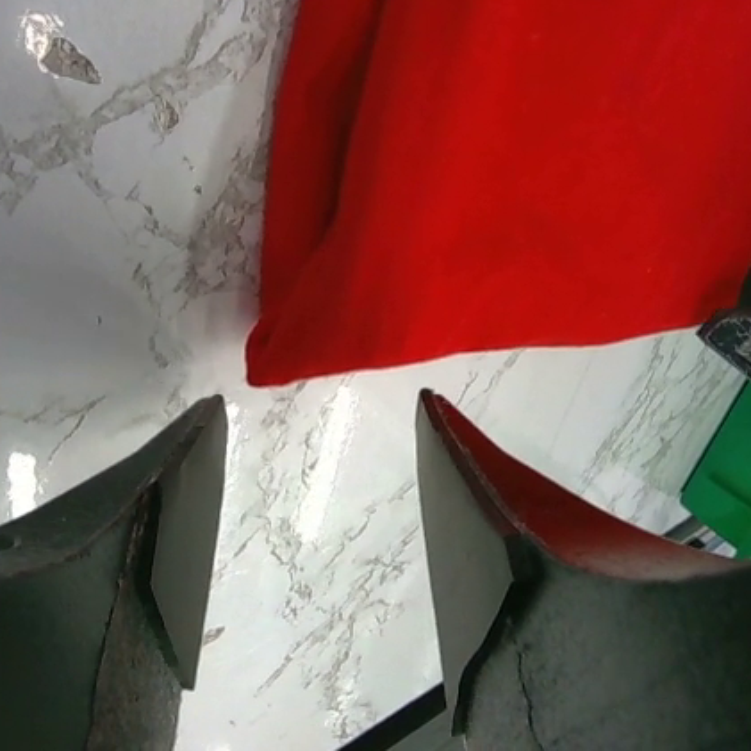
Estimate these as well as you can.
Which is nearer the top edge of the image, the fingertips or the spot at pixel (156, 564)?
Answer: the fingertips
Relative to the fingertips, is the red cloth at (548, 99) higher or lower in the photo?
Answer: higher
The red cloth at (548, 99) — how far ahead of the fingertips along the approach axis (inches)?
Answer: 2.1 inches
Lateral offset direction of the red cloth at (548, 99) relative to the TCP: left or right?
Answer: right
